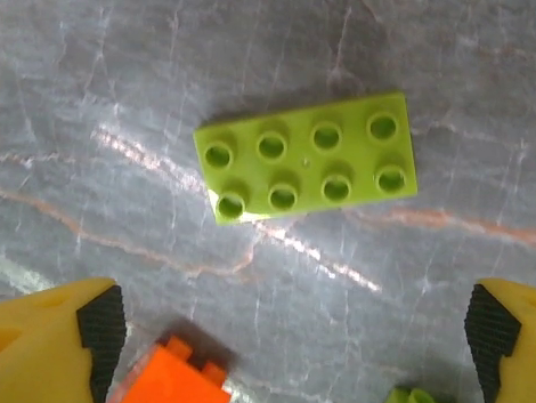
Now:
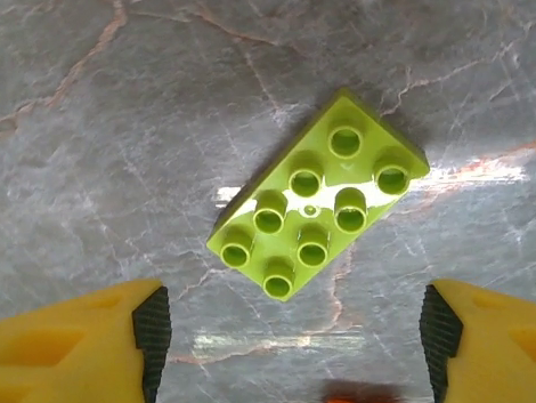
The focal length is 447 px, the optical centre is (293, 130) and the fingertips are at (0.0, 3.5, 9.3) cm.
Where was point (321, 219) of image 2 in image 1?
[308, 175]
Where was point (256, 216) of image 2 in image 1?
[264, 136]
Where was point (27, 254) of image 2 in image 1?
out of view
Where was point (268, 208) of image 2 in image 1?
[281, 137]
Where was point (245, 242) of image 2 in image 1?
[234, 152]
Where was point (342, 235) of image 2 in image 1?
[316, 200]
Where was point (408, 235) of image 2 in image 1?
[350, 236]
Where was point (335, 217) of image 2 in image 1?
[326, 181]
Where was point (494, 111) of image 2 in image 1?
[481, 184]
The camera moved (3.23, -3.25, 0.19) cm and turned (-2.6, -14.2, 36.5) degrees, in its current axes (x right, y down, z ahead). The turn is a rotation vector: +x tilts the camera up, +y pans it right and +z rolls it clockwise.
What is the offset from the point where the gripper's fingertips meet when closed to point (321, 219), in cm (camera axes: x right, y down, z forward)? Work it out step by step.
Same point in image 1: (308, 175)
Lens distortion: small
Corrected for the turn = (308, 175) rotated by (2.6, 14.2, -36.5) degrees = (433, 104)
Parallax in y = 104 - 219 = -115 px
Pixels from centre = 104 - 130 = -26 px
Depth = (focal length * move down - pixels from centre * move ahead) / parallax = (447 * (-3.25) - (-26) * 0.19) / (-115) = (-1452.75 - (-4.94)) / (-115) = -1447.81 / (-115) = 12.6 cm
Right of the camera = (x - centre x) * depth / focal length = (321 - 293) * 12.6 / 447 = 0.8 cm
Down from the camera = (y - centre y) * depth / focal length = (219 - 130) * 12.6 / 447 = 2.5 cm
From the fingertips = (right, down, depth) - fingertips = (0.8, 2.5, 12.6) - (0.0, 3.5, 9.3) = (0.8, -1.0, 3.3) cm
Between the fingers? no
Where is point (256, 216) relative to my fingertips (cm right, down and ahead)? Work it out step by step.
Same point in image 1: (264, 136)
Lens distortion: small
Corrected for the turn = (264, 136) rotated by (2.6, 14.2, -36.5) degrees = (371, 99)
Parallax in y = 99 - 216 = -117 px
Pixels from centre = 99 - 130 = -31 px
Depth = (focal length * move down - pixels from centre * move ahead) / parallax = (447 * (-3.25) - (-31) * 0.19) / (-117) = (-1452.75 - (-5.89)) / (-117) = -1446.86 / (-117) = 12.4 cm
Right of the camera = (x - centre x) * depth / focal length = (256 - 293) * 12.4 / 447 = -1.0 cm
Down from the camera = (y - centre y) * depth / focal length = (216 - 130) * 12.4 / 447 = 2.4 cm
From the fingertips = (right, down, depth) - fingertips = (-1.0, 2.4, 12.4) - (0.0, 3.5, 9.3) = (-1.0, -1.1, 3.1) cm
Between the fingers? no
